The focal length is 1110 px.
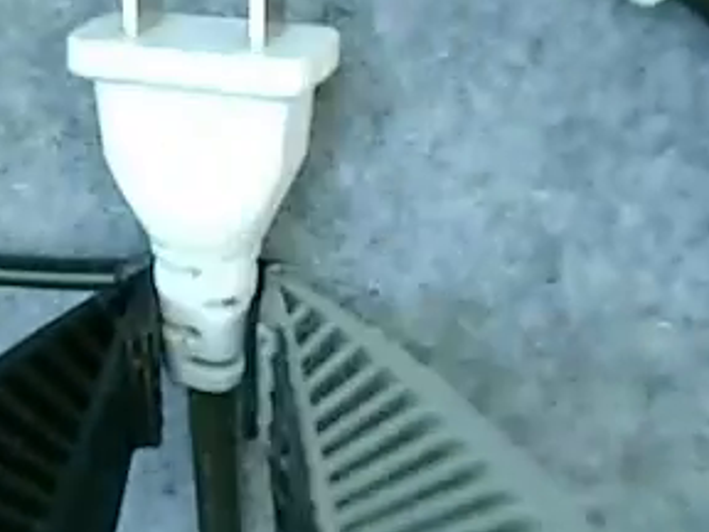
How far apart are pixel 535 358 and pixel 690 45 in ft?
0.120

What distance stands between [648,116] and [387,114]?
25 mm

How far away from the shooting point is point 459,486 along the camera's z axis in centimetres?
9.3

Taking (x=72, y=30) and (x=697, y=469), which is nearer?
(x=72, y=30)

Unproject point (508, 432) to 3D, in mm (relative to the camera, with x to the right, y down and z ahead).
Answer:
(17, 18, 129)

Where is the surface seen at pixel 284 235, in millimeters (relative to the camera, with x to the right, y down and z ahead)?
(-7, -3, 118)

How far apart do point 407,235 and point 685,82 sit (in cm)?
3.1

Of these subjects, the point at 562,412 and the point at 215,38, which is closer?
the point at 215,38

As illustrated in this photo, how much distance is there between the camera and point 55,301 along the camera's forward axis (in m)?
0.121

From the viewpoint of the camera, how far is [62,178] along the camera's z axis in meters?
0.115

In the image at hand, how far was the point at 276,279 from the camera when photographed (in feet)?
0.381

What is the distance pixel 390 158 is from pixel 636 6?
27 millimetres

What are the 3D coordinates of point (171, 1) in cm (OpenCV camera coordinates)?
(-1.8, -2.6, 10.6)

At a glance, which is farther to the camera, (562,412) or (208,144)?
(562,412)

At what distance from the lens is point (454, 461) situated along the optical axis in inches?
3.75

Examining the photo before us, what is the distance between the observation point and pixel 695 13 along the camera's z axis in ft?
0.347

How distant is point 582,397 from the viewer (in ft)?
0.415

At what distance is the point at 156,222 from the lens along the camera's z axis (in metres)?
0.108

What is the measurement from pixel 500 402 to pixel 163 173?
0.047 metres

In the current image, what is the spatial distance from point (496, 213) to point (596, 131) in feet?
0.042

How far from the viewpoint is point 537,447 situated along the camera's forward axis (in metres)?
0.129
